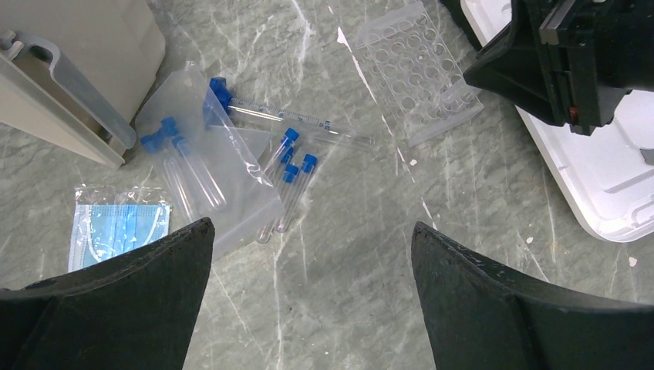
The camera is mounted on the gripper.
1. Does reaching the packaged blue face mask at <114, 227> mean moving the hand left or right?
left
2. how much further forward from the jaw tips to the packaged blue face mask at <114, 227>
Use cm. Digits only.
9
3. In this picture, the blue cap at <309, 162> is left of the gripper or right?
left
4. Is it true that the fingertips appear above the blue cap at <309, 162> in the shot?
no
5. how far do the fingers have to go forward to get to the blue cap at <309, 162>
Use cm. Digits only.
15
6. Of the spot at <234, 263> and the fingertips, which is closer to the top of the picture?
the fingertips
